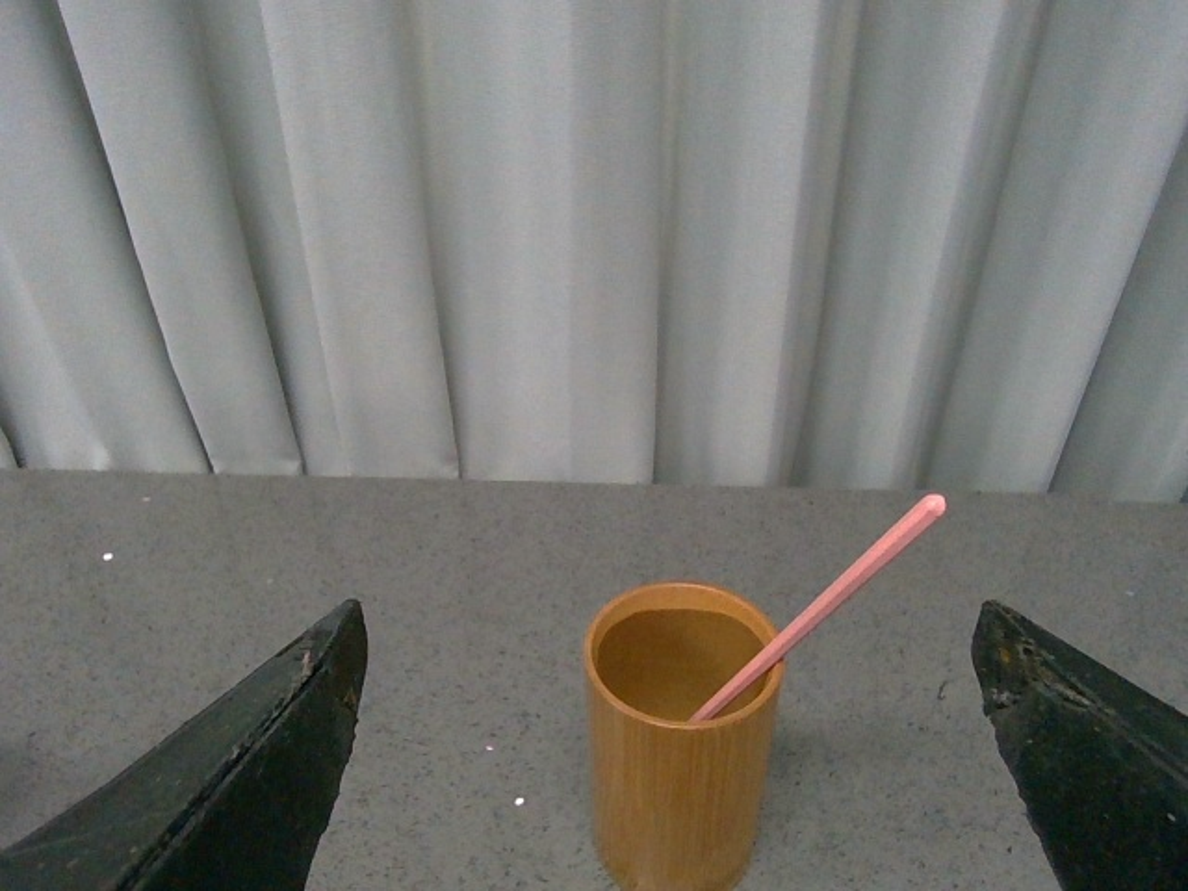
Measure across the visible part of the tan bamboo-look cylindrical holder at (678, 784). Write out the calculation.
True size ~ 7.3 cm
Edges: (591, 736), (771, 736)
Size in the image = 771 - 591 = 180 px
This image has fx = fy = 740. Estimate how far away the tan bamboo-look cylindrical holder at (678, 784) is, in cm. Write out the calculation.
Distance = focal length * true size / size in the image = 740 * 7.3 / 180 = 30.0 cm
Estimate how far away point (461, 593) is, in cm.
52.3
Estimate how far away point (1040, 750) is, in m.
0.086
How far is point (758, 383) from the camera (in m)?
0.606
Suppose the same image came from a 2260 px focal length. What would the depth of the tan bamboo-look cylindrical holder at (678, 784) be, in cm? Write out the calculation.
Distance = focal length * true size / size in the image = 2260 * 7.3 / 180 = 91.7 cm
